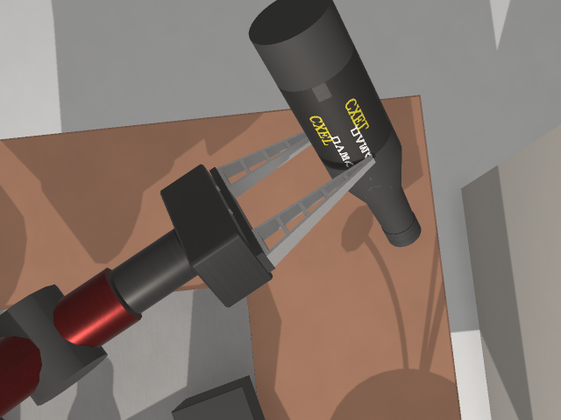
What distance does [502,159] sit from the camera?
1.496 metres

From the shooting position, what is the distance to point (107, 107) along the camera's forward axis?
1538mm

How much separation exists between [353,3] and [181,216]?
1.143 metres

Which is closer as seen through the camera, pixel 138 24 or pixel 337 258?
pixel 337 258

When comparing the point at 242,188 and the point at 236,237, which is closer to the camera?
the point at 236,237

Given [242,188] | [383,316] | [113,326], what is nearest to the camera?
[113,326]

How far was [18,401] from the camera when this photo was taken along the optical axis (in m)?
0.501

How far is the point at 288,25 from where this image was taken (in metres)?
0.457

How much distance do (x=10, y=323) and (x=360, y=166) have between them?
279 millimetres

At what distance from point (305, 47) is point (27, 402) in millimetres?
410

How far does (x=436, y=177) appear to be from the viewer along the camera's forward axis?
1.497 metres

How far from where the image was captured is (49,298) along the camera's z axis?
0.529 metres

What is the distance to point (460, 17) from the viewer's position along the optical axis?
1535 millimetres

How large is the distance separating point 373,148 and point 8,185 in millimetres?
354

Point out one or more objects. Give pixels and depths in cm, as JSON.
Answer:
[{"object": "bottle", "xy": [336, 104], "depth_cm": 48.1}]

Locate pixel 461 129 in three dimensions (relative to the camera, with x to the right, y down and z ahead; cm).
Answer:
(38.6, -17.1, 150.6)

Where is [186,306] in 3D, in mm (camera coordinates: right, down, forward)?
(-85, 87, 637)

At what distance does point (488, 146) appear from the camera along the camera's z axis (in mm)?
1501
